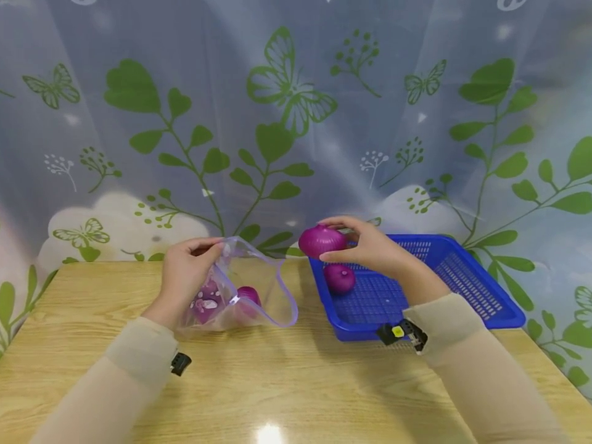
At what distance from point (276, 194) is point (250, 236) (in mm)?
151

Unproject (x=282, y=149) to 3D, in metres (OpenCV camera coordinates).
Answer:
(-0.024, -0.138, 0.533)

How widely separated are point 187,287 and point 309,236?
21.2 cm

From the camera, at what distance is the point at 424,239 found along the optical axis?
78.0 cm

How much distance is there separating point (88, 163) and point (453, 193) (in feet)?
2.431

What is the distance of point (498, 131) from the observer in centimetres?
62.3

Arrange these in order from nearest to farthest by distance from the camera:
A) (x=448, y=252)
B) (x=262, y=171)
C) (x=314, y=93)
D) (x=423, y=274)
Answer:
1. (x=423, y=274)
2. (x=314, y=93)
3. (x=262, y=171)
4. (x=448, y=252)

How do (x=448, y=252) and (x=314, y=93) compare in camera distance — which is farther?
(x=448, y=252)

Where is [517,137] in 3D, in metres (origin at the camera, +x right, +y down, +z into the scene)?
(0.390, -0.167, 0.603)

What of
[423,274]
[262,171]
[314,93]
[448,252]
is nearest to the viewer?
[423,274]

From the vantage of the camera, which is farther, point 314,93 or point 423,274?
point 314,93

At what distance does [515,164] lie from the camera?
60.9cm

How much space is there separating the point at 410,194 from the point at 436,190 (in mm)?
60

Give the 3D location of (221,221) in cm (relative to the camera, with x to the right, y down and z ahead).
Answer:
(-16.2, -0.1, 65.7)

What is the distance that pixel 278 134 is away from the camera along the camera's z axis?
0.508m

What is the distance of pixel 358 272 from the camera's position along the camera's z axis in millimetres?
748

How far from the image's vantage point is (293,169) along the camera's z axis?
0.569 metres

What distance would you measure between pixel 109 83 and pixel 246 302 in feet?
1.373

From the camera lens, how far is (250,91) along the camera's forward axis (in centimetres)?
45.4

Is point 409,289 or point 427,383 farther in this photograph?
point 427,383

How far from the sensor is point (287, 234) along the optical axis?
28.40 inches

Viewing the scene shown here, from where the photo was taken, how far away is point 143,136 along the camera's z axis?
50.0 centimetres

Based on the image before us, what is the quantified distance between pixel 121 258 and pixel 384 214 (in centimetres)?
62.8
